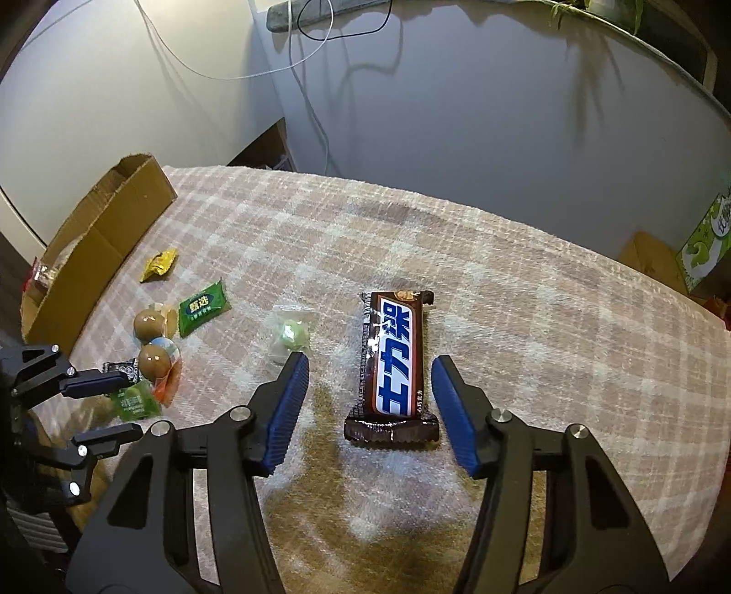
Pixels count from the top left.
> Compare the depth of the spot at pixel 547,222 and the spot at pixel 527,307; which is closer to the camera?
The spot at pixel 527,307.
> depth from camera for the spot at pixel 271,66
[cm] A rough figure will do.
51 cm.
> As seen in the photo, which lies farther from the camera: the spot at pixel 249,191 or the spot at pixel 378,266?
The spot at pixel 249,191.
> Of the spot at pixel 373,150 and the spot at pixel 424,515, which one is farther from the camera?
The spot at pixel 373,150.
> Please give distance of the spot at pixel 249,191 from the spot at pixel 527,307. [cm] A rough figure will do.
24 cm.
